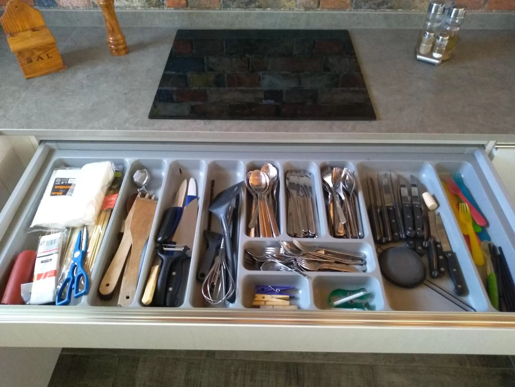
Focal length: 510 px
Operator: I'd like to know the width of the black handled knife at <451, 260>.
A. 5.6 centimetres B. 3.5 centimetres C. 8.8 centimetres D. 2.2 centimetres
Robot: D
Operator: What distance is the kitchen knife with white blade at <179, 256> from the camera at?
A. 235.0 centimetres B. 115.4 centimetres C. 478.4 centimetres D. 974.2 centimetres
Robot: B
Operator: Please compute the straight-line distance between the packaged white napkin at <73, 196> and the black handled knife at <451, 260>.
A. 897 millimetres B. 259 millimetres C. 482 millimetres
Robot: A
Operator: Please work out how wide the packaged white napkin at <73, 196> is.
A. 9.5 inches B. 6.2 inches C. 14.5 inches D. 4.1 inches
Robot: B
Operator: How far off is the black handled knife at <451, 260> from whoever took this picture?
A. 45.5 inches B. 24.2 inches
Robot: A
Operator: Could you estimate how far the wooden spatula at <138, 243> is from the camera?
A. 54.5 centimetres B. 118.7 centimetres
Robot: B
